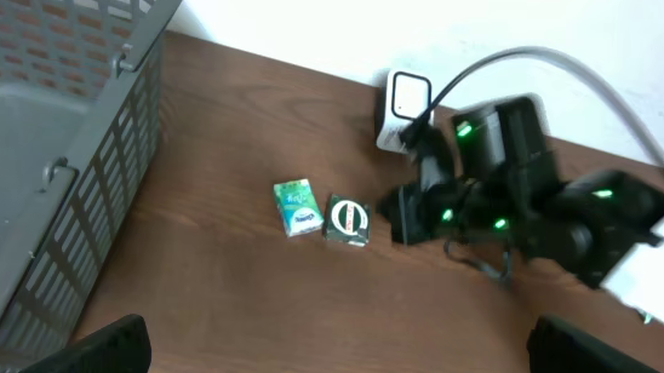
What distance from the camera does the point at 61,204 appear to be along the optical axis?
25.4 centimetres

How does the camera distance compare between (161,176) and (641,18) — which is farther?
(641,18)

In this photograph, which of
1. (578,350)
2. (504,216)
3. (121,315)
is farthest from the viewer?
(121,315)

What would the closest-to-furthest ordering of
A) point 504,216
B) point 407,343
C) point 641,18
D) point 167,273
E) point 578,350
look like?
1. point 578,350
2. point 504,216
3. point 167,273
4. point 407,343
5. point 641,18

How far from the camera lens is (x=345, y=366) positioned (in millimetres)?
492

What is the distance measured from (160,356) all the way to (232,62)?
0.482 m

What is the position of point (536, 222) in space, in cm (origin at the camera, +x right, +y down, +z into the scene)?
(15.4, 2.7, 29.3)

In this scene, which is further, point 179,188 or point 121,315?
point 179,188

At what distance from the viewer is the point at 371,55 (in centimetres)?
71.0

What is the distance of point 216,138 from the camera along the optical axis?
0.608 metres

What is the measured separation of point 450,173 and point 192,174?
358 mm

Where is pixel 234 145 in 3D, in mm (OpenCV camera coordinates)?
(-150, -62, 611)

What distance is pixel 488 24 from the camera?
0.643 m

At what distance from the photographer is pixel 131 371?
0.090 meters

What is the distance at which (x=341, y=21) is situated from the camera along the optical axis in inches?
25.92

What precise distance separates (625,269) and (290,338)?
0.367 m

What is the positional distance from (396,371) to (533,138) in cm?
35.1

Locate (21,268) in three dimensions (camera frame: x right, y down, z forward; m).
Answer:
(-0.183, 0.048, 0.229)

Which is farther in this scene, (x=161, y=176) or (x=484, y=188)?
(x=161, y=176)

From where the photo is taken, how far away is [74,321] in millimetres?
407

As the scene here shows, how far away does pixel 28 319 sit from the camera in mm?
282

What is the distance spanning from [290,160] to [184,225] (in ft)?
0.621

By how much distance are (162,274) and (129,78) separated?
0.275m
